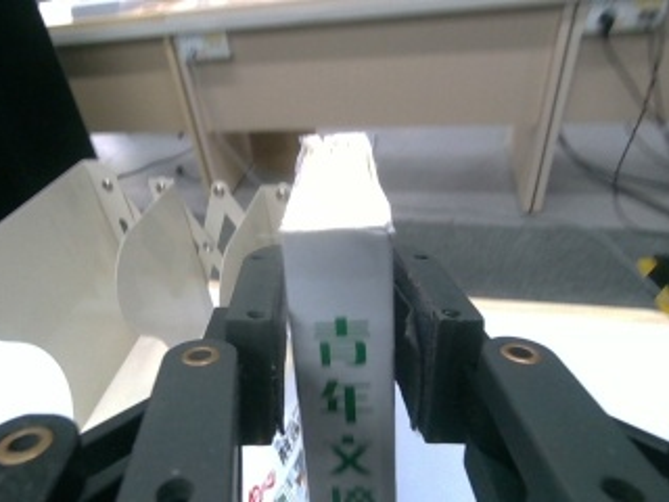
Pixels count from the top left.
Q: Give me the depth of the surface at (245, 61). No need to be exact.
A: 146 cm
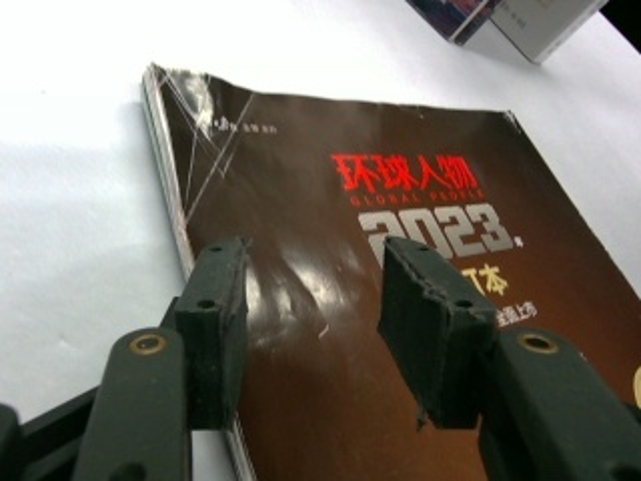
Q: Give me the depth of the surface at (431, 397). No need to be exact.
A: 8 cm
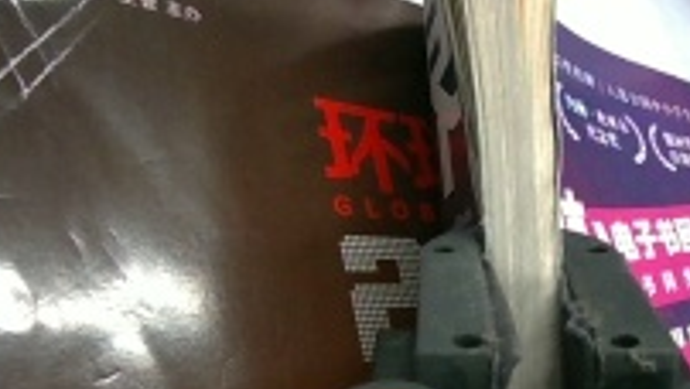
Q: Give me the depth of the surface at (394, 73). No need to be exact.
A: 15 cm
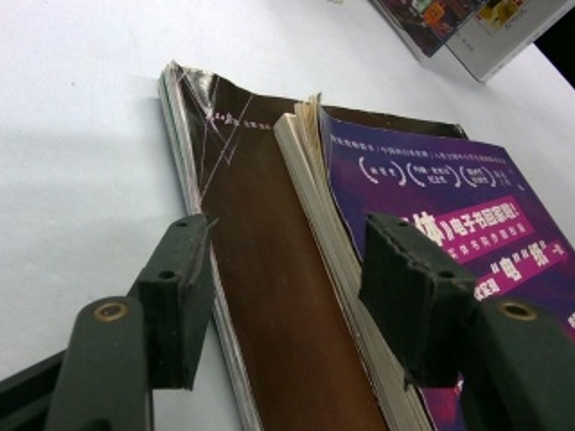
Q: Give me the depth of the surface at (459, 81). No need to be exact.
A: 33 cm
